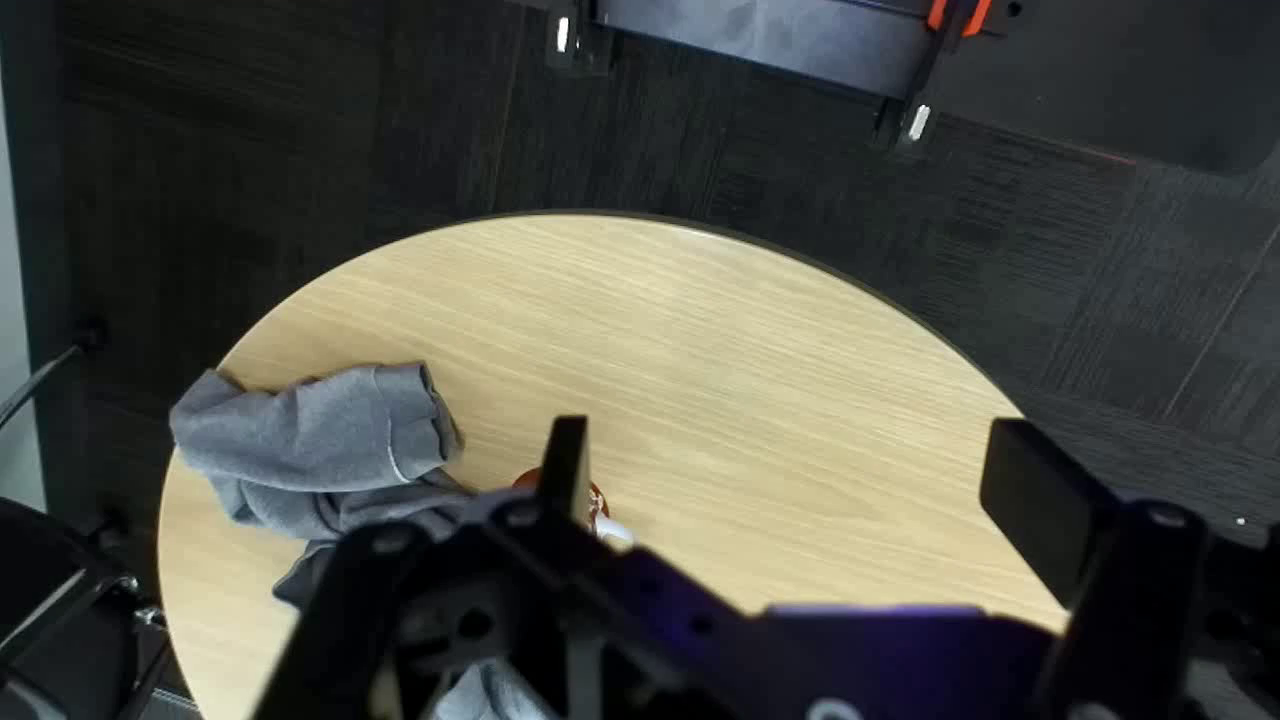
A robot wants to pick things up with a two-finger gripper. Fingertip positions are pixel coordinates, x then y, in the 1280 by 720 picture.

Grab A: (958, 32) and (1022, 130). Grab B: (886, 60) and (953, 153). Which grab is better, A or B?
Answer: B

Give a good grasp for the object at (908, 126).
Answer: [[884, 99], [949, 115]]

